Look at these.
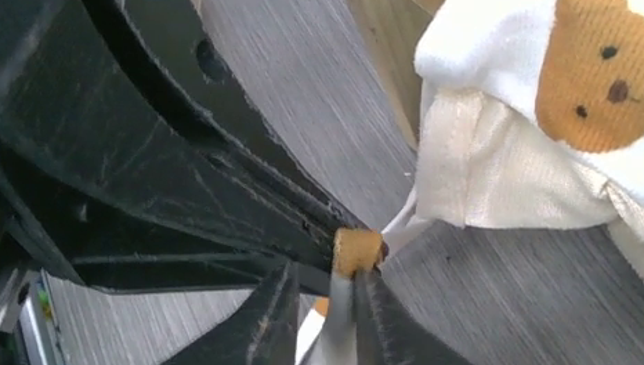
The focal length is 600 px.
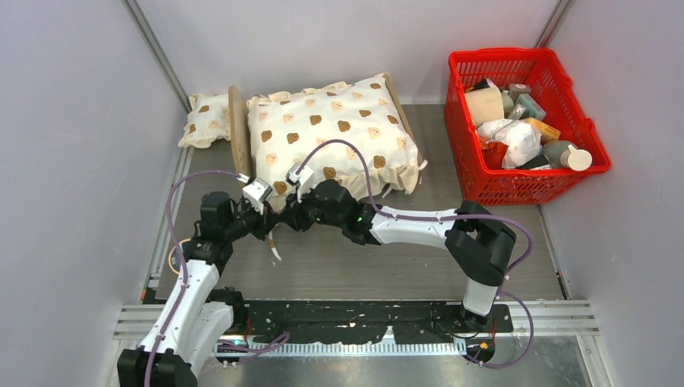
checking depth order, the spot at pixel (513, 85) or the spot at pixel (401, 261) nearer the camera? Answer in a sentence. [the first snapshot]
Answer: Of the spot at pixel (513, 85) and the spot at pixel (401, 261), the lower depth value goes to the spot at pixel (513, 85).
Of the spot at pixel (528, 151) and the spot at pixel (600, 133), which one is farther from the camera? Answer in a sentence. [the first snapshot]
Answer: Of the spot at pixel (600, 133) and the spot at pixel (528, 151), the one sitting further away is the spot at pixel (528, 151).
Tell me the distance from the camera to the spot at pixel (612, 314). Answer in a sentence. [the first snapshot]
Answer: The photo places the spot at pixel (612, 314) at a depth of 0.256 m.
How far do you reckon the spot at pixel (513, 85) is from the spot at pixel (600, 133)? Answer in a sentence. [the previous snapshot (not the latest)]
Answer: In the real scene, the spot at pixel (513, 85) and the spot at pixel (600, 133) are separated by 0.029 m, point to point.
